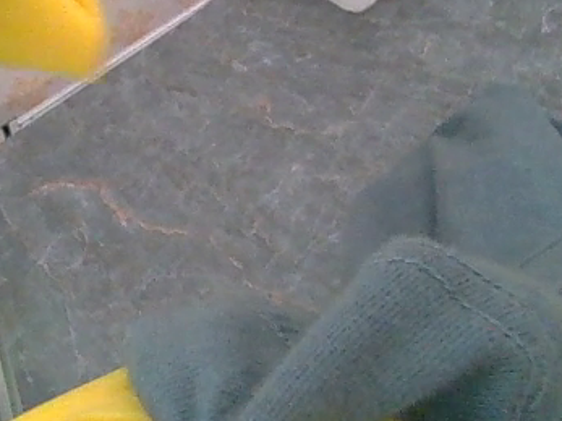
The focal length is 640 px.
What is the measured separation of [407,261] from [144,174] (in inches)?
18.22

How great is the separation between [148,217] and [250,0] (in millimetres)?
257

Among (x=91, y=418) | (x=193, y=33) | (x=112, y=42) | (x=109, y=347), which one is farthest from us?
(x=112, y=42)

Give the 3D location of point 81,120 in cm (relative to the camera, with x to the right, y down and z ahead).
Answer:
(-19.2, -8.6, 59.0)

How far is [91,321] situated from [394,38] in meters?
0.327

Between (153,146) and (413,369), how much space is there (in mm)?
483

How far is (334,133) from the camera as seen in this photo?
0.486 meters

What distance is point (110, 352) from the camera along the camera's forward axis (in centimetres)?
43.5

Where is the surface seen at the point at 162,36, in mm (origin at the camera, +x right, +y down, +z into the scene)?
(-121, -178, 626)

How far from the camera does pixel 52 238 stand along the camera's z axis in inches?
20.14

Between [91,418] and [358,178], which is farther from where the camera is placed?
[358,178]

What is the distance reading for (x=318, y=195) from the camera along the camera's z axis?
45.7cm

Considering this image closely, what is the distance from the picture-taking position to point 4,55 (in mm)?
160

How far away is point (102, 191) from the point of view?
52.5 centimetres

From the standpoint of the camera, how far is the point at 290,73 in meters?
0.537

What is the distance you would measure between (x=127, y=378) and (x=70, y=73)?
10.3 cm

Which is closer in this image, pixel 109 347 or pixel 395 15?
pixel 109 347

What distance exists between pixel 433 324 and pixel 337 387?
1.6 cm

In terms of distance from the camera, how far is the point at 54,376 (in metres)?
0.437

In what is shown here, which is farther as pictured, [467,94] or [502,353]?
[467,94]

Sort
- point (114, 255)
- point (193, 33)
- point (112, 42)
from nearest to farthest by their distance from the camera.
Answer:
point (114, 255), point (193, 33), point (112, 42)

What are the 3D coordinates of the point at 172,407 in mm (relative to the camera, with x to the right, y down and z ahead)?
(-13, 22, 74)

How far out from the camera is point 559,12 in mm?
487
